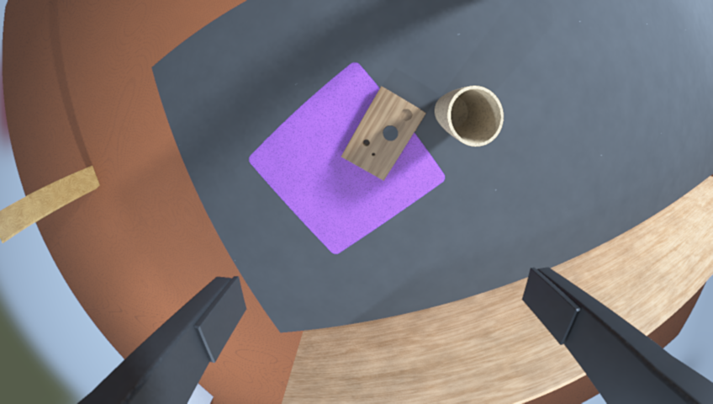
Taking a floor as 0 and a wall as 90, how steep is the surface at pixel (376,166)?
0 degrees
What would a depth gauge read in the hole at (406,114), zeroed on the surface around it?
0.2 inches
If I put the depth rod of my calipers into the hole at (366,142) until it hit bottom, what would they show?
0.6 inches
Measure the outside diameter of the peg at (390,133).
0.9 inches
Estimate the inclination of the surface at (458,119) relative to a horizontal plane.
1 degree
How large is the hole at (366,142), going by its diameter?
0.5 inches
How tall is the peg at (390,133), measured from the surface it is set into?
0.3 inches
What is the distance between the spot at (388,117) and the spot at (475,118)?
5.4 inches
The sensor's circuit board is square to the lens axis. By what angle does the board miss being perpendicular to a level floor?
68 degrees
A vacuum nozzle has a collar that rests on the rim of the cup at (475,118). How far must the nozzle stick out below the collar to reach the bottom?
4.4 inches
